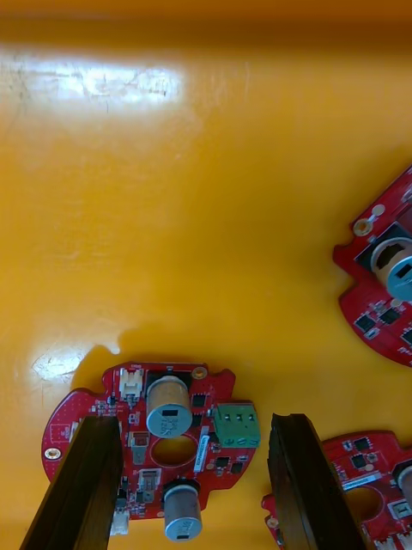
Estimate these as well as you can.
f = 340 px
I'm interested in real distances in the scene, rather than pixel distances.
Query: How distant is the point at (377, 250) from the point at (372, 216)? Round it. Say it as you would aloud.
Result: One centimetre
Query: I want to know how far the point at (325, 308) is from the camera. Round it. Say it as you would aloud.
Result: Thirteen centimetres
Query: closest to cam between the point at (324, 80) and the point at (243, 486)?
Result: The point at (324, 80)
